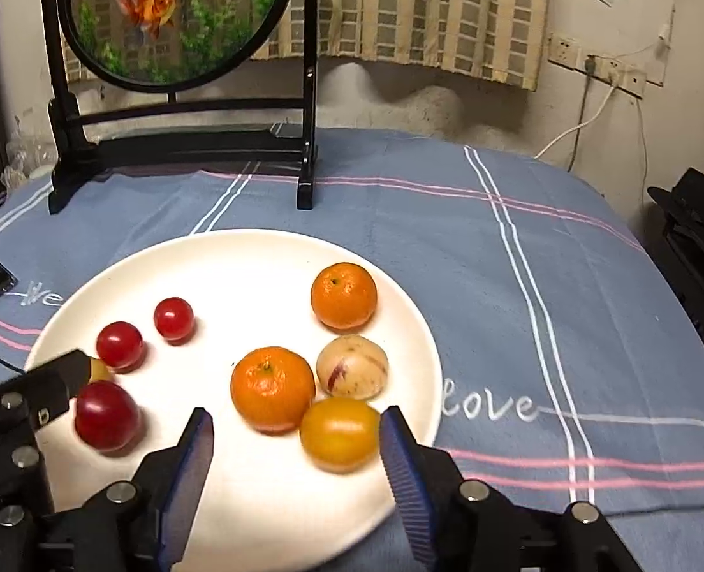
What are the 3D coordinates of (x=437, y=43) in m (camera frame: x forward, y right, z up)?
(0.833, 0.231, 0.607)

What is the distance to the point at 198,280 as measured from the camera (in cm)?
28.5

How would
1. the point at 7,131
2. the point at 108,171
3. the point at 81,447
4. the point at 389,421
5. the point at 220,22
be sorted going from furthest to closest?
1. the point at 7,131
2. the point at 108,171
3. the point at 220,22
4. the point at 81,447
5. the point at 389,421

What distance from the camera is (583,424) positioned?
213 millimetres

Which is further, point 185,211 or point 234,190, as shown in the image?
point 234,190

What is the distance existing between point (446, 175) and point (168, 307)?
37.4cm

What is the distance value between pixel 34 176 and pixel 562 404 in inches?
58.89

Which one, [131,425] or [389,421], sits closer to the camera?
[389,421]

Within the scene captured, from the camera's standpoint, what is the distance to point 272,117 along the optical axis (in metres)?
1.05

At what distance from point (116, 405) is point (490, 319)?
256mm

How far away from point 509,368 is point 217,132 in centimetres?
41.0

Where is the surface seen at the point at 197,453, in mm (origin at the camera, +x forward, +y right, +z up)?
(92, -41, -45)

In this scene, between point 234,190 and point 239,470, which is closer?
point 239,470

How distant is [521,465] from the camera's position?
0.638 ft

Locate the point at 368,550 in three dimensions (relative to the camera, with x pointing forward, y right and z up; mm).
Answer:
(157, 12, -125)

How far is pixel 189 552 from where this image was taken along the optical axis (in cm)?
13.9

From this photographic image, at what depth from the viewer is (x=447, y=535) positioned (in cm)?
6.7

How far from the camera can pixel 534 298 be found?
30.7 cm

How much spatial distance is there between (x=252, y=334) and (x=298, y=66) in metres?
0.91

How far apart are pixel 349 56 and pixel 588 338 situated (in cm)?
91.9

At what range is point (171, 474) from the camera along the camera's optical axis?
0.249 feet

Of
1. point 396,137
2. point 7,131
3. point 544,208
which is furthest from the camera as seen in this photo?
point 7,131

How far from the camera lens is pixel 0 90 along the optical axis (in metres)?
0.94
